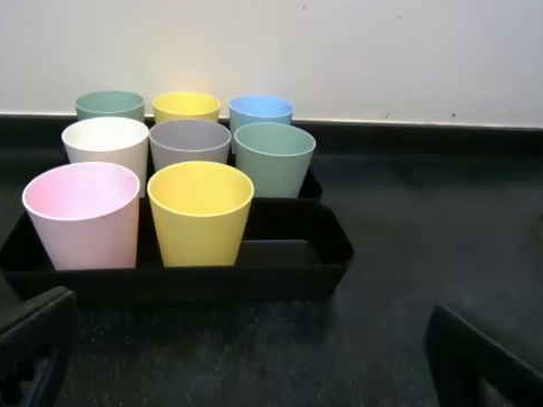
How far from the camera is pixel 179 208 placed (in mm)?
286

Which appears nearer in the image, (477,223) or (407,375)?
(407,375)

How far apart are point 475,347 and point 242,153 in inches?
10.65

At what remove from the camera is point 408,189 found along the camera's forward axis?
0.47 m

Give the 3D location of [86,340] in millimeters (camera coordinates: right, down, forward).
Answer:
(-126, 94, 236)

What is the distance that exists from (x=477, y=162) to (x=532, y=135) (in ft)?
0.31

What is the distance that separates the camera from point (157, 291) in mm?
260

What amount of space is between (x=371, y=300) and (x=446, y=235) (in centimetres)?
14.4

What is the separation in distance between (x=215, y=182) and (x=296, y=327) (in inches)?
4.93

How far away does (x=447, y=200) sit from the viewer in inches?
18.14

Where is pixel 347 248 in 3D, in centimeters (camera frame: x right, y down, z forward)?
(5.8, 3.5, 29.4)

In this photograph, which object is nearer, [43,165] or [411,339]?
[411,339]

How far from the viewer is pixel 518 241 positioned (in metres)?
0.41

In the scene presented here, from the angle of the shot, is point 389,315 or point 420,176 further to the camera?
point 420,176

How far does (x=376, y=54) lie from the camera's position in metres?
0.47

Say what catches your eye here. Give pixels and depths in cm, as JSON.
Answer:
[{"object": "tray", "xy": [172, 280], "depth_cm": 25.5}]

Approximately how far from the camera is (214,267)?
0.833 ft

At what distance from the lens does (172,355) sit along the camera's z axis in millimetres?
237
